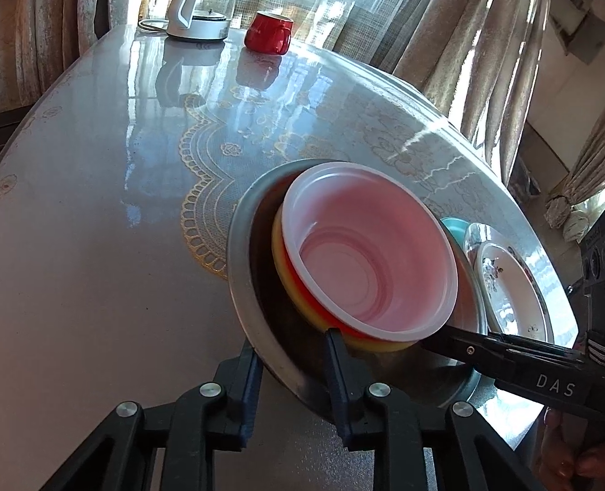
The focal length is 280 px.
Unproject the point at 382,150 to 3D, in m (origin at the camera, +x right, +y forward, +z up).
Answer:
(0.111, 0.360, 0.132)

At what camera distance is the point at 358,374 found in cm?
8.4

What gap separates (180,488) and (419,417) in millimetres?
67

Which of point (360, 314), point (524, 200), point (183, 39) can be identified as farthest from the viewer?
point (524, 200)

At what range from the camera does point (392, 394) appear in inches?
2.82

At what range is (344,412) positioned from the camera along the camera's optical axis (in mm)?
69

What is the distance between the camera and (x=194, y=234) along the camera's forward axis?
178 mm

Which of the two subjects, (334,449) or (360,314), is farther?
(360,314)

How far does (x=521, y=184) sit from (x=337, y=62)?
76.63 inches

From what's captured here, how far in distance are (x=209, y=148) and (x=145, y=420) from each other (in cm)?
22.7

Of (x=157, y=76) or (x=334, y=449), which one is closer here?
(x=334, y=449)

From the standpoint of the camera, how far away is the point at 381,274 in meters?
0.187

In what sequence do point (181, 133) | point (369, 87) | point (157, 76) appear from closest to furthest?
point (181, 133)
point (157, 76)
point (369, 87)

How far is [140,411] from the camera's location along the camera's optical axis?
0.059 metres

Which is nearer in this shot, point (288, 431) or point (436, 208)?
point (288, 431)

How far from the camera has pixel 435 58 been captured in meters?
0.861

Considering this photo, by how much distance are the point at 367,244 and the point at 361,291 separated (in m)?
0.033

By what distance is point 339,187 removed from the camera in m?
0.176

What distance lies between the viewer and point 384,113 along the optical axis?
1.560 feet

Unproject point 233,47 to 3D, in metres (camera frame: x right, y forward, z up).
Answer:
(-0.131, 0.442, 0.399)

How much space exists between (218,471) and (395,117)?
58.0 centimetres

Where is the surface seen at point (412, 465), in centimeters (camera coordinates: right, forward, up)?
(2.6, 4.5, -4.9)

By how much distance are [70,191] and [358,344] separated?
224mm
